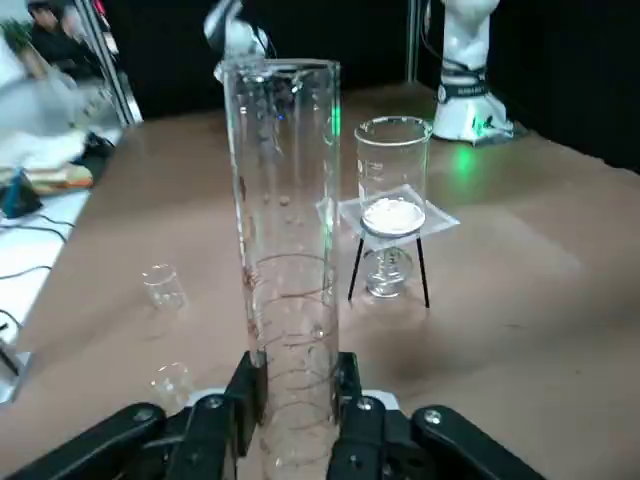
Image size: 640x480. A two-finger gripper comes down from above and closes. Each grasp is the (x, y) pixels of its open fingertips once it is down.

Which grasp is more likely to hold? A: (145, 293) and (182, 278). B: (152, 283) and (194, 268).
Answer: A

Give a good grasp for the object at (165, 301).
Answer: [[143, 296], [185, 280]]

